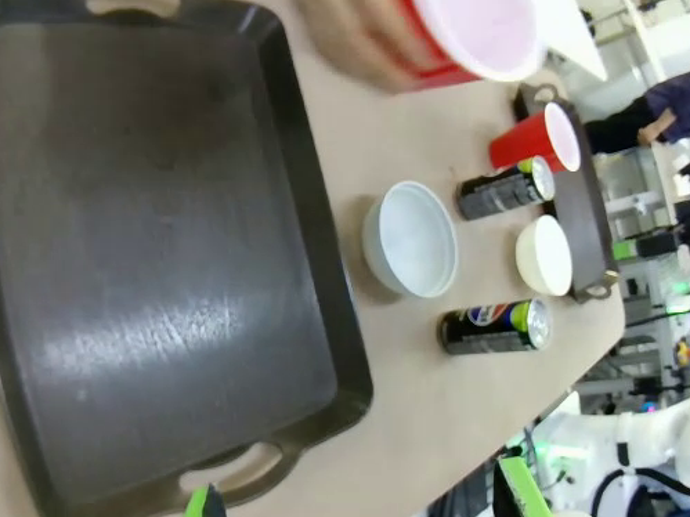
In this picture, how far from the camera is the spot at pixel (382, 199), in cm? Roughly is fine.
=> 47 centimetres.
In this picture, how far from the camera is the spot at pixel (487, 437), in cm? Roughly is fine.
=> 57 centimetres.
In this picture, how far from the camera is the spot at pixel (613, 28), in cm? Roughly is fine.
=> 315 centimetres.
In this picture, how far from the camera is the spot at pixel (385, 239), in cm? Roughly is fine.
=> 51 centimetres.
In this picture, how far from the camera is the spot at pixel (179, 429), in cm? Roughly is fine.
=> 34 centimetres.
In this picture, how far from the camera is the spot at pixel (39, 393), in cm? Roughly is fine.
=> 27 centimetres.
